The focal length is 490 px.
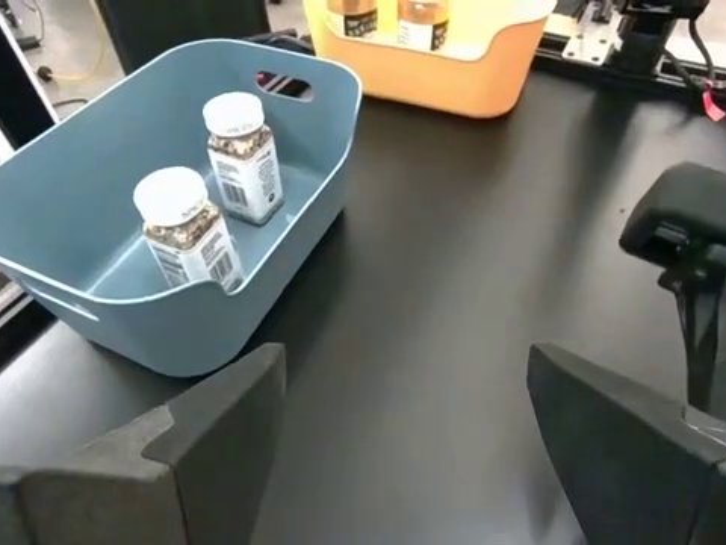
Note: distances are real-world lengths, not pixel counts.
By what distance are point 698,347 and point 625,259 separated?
0.244 meters

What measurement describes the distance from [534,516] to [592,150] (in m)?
0.387

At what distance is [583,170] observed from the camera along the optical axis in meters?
0.502

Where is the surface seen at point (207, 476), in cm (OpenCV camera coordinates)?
(-2.1, 2.8, 6.6)

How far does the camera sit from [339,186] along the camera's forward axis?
41.5 centimetres

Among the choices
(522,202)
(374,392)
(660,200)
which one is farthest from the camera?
(522,202)

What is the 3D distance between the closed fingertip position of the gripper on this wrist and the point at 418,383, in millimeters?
252

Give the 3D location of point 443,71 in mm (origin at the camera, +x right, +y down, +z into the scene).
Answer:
(86, -213, 520)

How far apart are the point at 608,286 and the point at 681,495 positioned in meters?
0.380

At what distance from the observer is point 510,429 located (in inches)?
12.96

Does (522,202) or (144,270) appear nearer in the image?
(144,270)

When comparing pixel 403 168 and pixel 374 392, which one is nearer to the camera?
pixel 374 392

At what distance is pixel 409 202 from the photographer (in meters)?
0.475

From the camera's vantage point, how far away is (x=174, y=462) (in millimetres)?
58

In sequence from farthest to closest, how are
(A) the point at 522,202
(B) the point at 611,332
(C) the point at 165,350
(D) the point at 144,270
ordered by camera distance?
(A) the point at 522,202
(D) the point at 144,270
(B) the point at 611,332
(C) the point at 165,350

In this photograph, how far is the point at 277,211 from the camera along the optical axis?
463mm

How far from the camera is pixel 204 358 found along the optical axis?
0.332 metres

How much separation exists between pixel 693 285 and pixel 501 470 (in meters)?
0.169

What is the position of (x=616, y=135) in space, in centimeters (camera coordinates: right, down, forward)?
(28.0, -15.2, 53.9)

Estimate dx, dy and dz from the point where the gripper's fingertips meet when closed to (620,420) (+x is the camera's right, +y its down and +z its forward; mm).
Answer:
(29, 2, -36)

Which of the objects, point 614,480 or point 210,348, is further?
point 210,348

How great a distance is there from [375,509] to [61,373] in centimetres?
25.2

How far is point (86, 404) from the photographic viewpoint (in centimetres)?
34.5

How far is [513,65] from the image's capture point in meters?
0.511

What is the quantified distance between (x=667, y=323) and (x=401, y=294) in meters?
0.210

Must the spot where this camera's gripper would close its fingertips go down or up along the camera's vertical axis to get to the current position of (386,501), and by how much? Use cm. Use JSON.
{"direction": "down", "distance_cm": 12.2}

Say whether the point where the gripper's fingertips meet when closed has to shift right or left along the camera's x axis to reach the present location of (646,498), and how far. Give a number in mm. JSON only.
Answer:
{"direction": "right", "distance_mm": 30}
